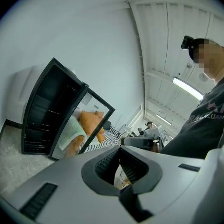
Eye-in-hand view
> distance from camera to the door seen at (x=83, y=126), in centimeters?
Roughly 84 cm.
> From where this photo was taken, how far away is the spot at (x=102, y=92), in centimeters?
Roughly 148 cm.
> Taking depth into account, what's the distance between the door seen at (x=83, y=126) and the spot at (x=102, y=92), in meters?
Roughly 0.92 m.
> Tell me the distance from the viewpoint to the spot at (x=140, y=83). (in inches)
Roughly 94 in.
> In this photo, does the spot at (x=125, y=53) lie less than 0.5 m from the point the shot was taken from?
No.
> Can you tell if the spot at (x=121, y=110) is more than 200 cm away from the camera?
Yes.
